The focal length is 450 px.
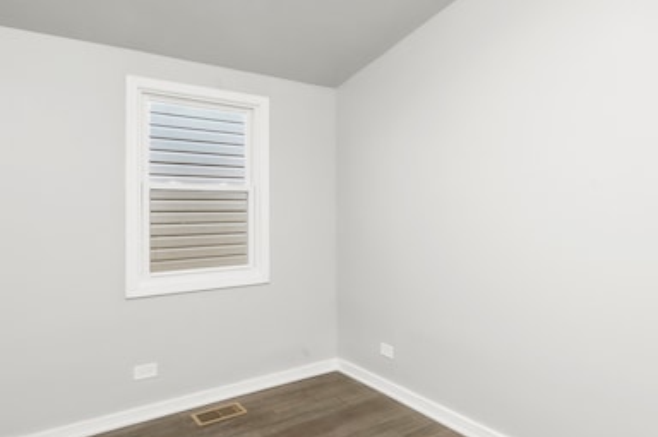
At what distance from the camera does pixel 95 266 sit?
3038mm

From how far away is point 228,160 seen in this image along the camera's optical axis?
3.59 meters

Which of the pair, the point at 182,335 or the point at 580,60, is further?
the point at 182,335

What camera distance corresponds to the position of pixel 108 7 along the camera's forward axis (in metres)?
2.67

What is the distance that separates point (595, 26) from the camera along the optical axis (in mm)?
2017

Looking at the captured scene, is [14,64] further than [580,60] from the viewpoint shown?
Yes

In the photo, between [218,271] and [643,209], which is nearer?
[643,209]

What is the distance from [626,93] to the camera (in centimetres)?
191

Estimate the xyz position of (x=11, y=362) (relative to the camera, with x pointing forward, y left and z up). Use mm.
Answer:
(2836, 1778, -810)

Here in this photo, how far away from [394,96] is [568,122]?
55.9 inches

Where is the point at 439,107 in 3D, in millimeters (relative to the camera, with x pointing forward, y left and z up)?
(2926, -761, 758)

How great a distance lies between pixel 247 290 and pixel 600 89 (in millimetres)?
2759

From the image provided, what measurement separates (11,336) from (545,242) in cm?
305

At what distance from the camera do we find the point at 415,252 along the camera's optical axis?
3.14m

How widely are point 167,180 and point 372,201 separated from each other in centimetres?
151

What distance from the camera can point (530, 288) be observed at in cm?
237

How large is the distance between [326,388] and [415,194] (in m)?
1.68

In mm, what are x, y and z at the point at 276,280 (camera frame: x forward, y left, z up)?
(3709, 393, -489)

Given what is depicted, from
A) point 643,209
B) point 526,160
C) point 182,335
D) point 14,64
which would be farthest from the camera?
point 182,335

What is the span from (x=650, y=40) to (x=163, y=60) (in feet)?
9.60

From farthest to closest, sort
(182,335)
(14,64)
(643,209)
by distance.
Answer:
1. (182,335)
2. (14,64)
3. (643,209)

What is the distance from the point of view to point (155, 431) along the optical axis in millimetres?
3041

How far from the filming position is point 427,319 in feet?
10.0
